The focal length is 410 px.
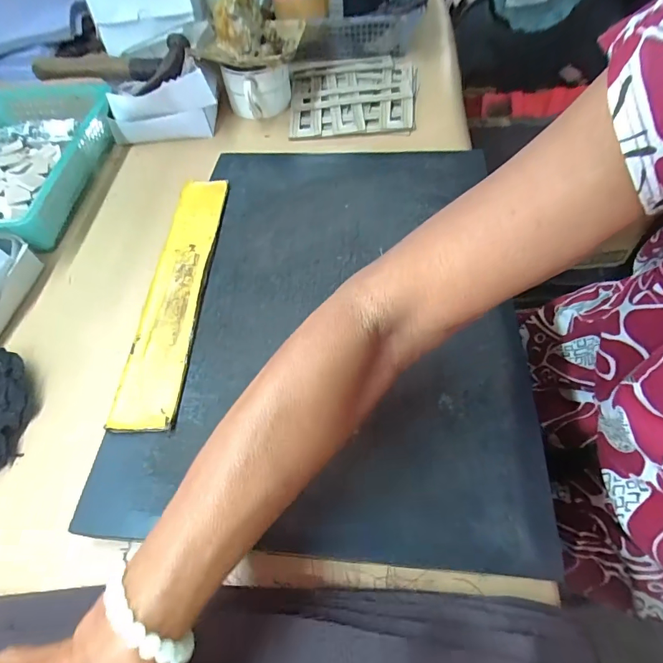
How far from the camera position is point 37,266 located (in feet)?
1.352

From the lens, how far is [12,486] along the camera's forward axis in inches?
11.88

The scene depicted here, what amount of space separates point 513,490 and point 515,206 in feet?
0.565

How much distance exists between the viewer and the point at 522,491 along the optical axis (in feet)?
0.831

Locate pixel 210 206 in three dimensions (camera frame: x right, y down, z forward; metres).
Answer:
(-0.120, -0.124, 0.412)

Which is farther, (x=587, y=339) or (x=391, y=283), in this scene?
(x=587, y=339)

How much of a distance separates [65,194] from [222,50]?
0.244 meters

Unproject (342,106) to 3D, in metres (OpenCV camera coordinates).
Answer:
(0.014, -0.291, 0.538)

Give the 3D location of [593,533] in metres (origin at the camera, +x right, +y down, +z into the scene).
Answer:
(0.233, 0.179, 0.369)

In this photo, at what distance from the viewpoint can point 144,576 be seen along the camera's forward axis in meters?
0.177

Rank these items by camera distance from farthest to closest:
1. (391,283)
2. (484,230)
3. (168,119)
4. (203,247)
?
(168,119)
(203,247)
(391,283)
(484,230)

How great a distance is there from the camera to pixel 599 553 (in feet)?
1.197

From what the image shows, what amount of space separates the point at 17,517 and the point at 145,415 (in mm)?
112

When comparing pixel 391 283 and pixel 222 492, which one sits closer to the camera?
pixel 222 492

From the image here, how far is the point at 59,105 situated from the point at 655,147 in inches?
23.98

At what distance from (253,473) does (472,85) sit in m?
1.015

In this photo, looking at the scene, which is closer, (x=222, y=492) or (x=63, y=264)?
(x=222, y=492)

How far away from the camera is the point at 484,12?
782 millimetres

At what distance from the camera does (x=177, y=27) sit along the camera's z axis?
1.715ft

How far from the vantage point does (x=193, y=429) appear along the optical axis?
291 mm

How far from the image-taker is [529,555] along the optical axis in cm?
23.6

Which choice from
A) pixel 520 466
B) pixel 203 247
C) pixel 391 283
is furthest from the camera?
pixel 203 247

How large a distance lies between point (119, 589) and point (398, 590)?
0.498ft
